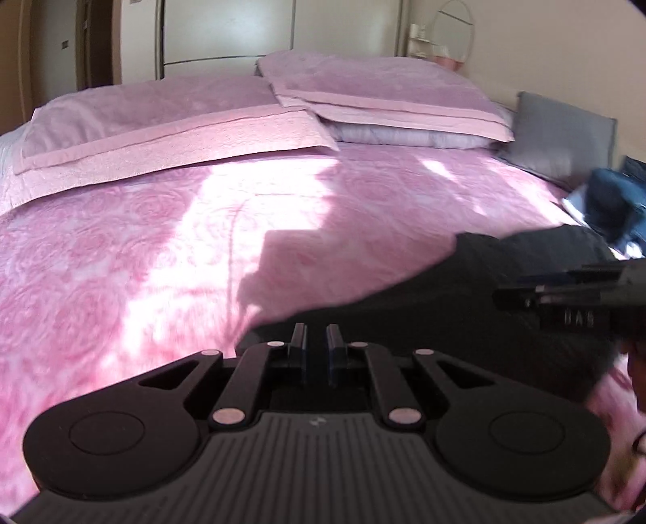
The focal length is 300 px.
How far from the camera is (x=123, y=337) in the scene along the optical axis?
21.9cm

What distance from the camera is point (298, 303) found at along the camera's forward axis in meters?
0.282

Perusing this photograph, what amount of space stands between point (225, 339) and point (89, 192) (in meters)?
0.463

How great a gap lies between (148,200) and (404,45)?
2.166 metres

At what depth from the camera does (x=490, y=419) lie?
0.052 meters

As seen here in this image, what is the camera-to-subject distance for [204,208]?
1.362 feet

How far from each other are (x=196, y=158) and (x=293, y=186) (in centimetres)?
19.7

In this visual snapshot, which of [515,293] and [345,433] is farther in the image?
[515,293]

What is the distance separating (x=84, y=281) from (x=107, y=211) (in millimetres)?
182

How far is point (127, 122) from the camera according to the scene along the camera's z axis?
440mm

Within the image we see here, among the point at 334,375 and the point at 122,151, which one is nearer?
the point at 334,375

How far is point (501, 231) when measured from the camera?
43.3 cm

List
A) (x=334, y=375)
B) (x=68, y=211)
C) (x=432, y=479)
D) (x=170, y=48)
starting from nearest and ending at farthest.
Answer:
(x=432, y=479), (x=334, y=375), (x=68, y=211), (x=170, y=48)

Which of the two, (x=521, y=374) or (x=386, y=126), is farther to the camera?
(x=386, y=126)

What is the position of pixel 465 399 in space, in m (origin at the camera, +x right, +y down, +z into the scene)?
(0.036, 0.034, 0.061)

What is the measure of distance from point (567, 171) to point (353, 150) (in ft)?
2.180

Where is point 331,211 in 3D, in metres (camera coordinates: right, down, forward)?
(0.021, -0.067, 0.435)

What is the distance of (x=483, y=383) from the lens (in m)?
0.071

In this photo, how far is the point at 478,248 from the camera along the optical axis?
307 millimetres

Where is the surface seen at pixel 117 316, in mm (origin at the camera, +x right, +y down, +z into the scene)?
(-190, 55, 238)

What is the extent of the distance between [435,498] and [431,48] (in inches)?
87.66

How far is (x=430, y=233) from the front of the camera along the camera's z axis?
1.342 ft

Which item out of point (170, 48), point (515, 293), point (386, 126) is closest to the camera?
point (515, 293)
